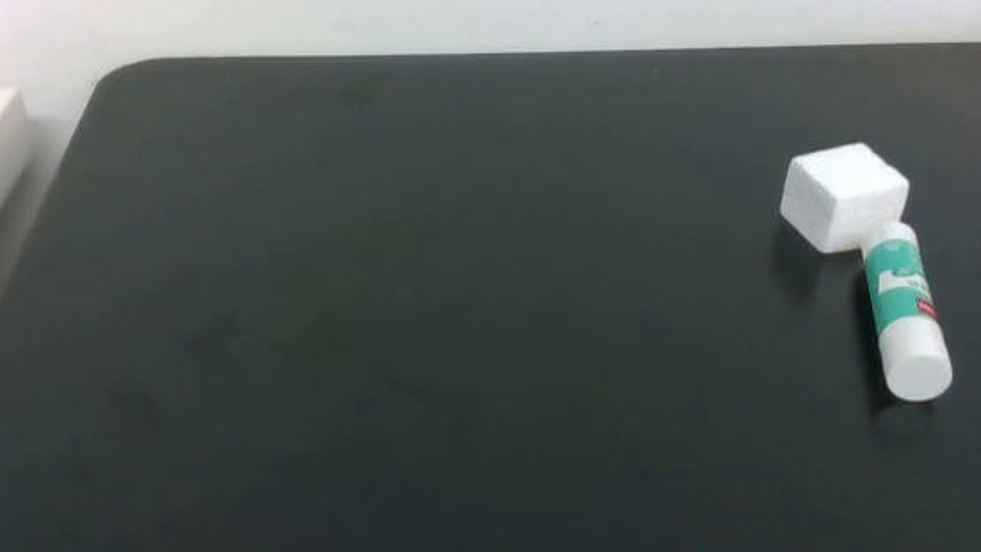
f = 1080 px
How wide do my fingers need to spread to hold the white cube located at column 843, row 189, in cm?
Something like 4.2 centimeters.
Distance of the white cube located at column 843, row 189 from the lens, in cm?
I'd estimate 43.2 centimeters.
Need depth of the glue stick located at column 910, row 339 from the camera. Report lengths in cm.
About 37.0 centimeters.
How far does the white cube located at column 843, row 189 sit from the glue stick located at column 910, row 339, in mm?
Roughly 87 millimeters in a straight line.
